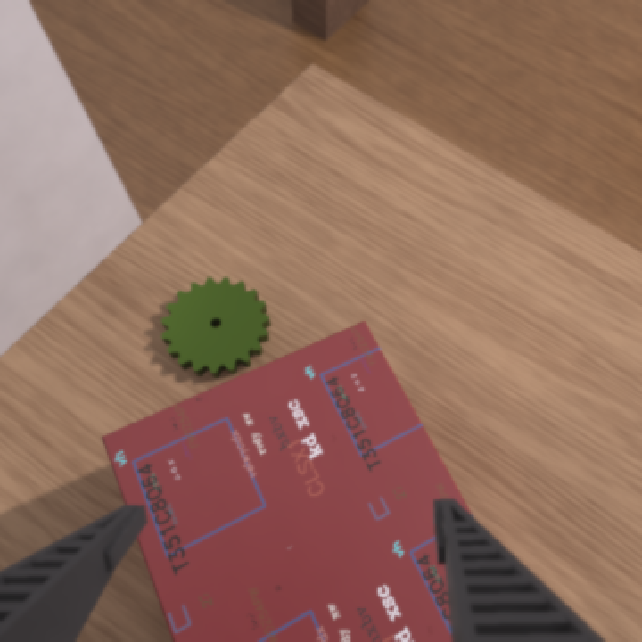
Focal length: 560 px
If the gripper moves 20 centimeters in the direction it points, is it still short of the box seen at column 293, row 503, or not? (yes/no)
no
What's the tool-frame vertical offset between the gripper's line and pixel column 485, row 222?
3.2 centimeters up
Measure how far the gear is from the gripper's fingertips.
17.6 centimeters
